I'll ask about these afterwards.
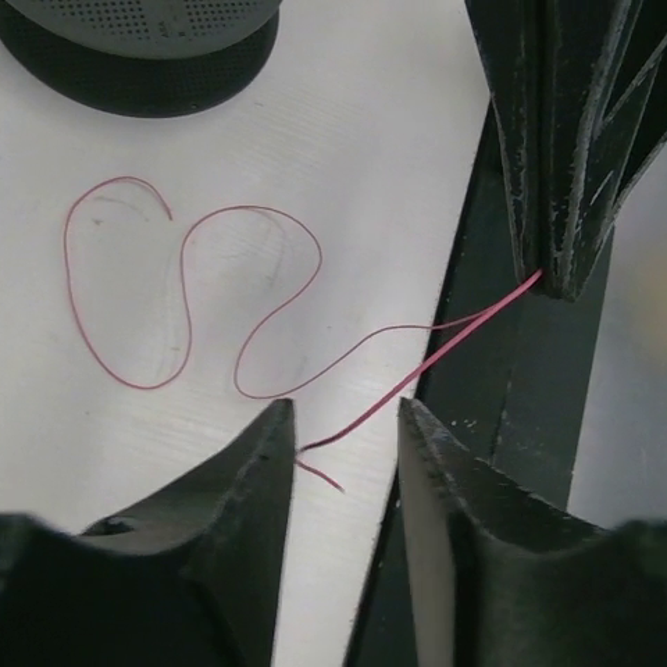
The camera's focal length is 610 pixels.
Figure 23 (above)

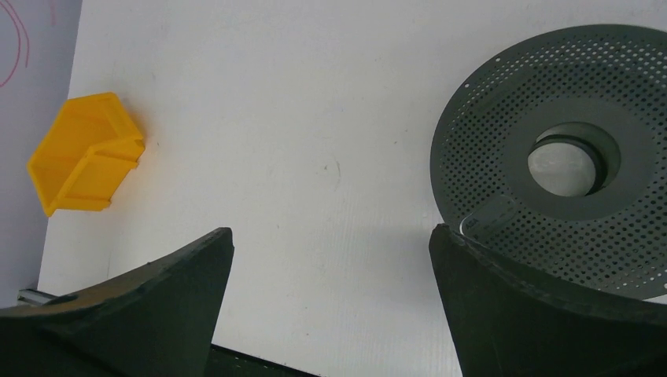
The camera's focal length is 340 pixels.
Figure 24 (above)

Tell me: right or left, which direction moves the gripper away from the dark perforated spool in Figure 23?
right
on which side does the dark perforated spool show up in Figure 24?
right
